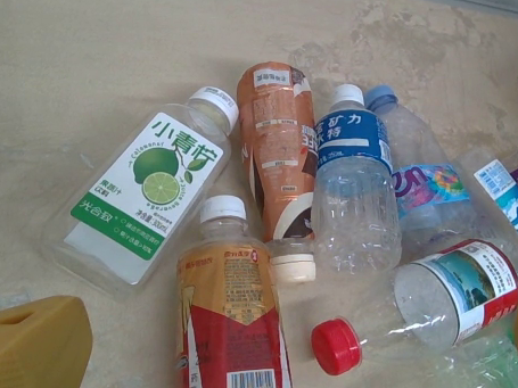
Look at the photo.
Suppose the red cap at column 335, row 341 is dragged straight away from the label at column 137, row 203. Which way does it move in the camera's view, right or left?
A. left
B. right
B. right
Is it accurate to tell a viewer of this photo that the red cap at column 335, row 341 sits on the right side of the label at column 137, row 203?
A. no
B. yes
B. yes
